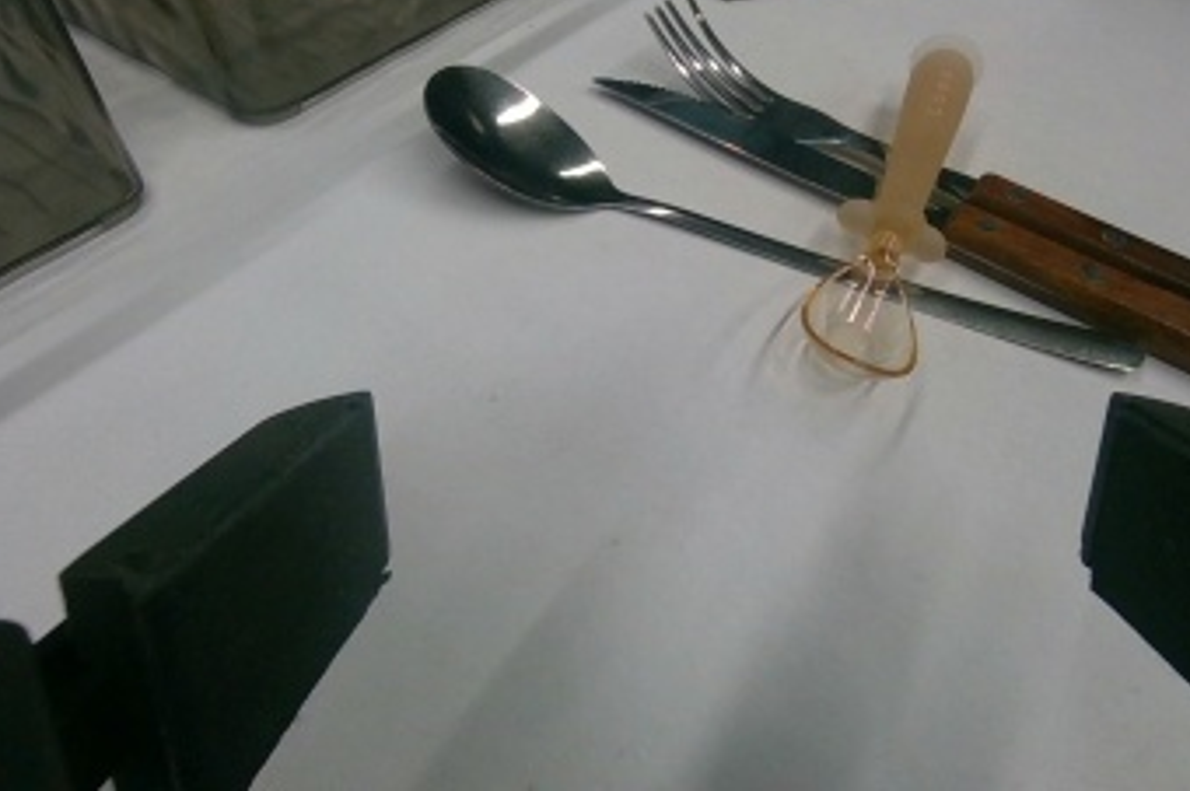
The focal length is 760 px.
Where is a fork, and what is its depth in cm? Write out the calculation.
Position in the image: (705, 61)
Edge pixels: (656, 11), (828, 149)
Apparent span = √((828 - 656)² + (149 - 11)²) = 221 px
Actual span ≈ 6.8 cm
Depth = focal length · actual span / apparent span = 760 · 6.8 / 221 = 23.4 cm
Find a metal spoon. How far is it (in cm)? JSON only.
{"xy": [498, 124], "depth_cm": 18.6}
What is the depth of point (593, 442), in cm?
15.3
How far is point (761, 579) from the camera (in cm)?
13.9
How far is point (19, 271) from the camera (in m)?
0.16
